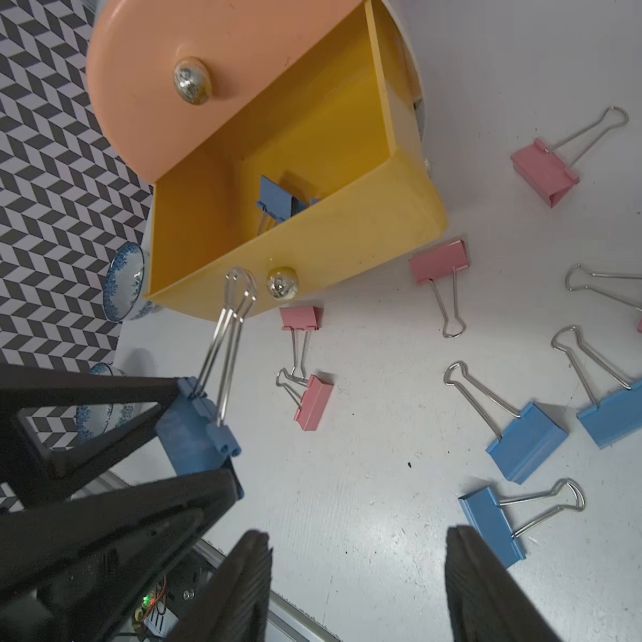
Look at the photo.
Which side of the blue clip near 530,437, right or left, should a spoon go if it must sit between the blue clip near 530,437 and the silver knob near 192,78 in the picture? left
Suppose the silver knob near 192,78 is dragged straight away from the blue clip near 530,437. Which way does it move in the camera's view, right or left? left
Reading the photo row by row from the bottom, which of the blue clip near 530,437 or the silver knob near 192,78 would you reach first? the blue clip
